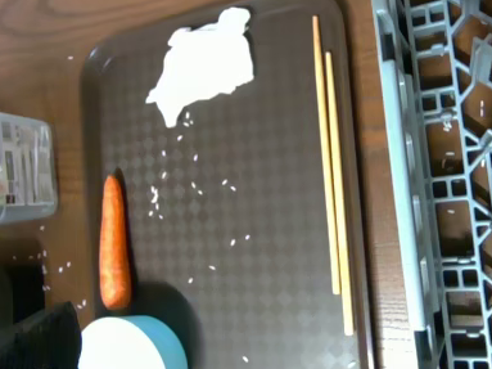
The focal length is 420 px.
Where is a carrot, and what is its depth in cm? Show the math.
Position in the image: (113, 261)
Endpoints: (114, 176), (114, 309)
Apparent span = 309 - 176 = 133 px
Physical span ≈ 13.5 cm
Depth = focal length · physical span / apparent span = 420 · 13.5 / 133 = 42.6 cm
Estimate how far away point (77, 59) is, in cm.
47.9
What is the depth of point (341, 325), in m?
0.353
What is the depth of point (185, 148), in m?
0.415
